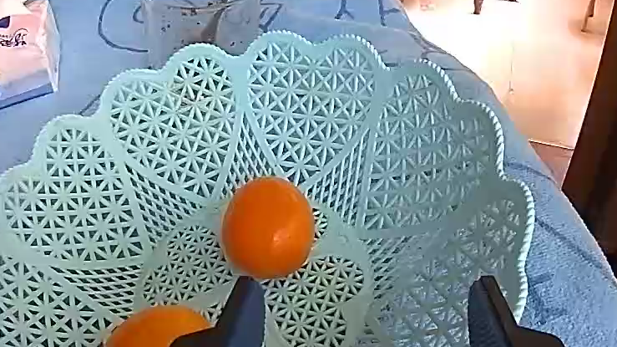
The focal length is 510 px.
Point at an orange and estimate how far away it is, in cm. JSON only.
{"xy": [267, 230], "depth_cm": 19.2}
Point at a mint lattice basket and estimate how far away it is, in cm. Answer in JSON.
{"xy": [114, 206], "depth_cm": 22.4}
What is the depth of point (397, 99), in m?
0.23
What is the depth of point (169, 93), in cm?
24.5
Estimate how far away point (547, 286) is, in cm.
18.5
